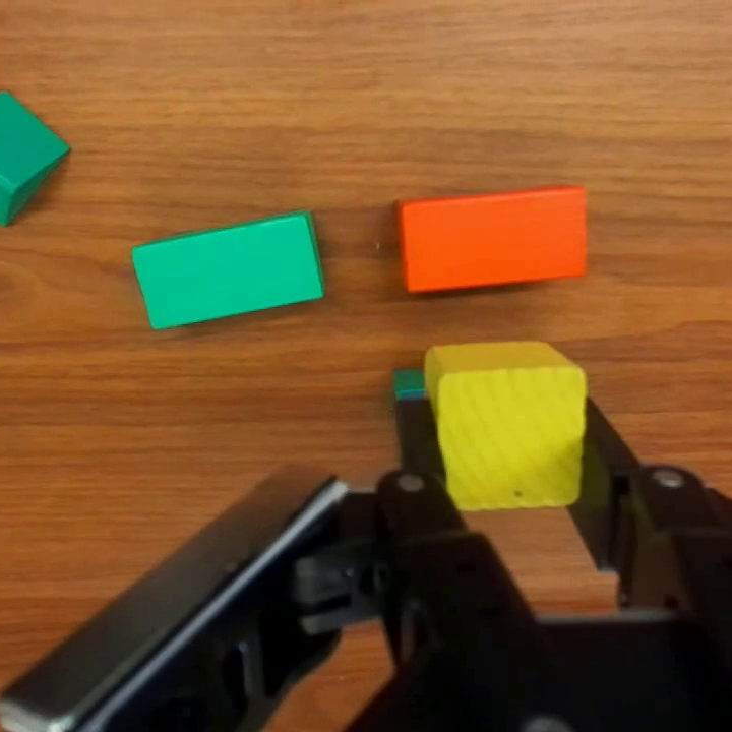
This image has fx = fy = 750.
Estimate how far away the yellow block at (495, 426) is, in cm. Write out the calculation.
Actual size ≈ 3.0 cm
Edges: (436, 429), (584, 422)
Apparent size = √((584 − 436)² + (429 − 422)²) = 148 px
Distance from the camera = focal length × actual size / apparent size = 750 × 3.0 / 148 = 15.2 cm
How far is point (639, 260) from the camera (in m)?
0.28
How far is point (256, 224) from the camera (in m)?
0.25
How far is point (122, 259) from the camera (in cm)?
27.7
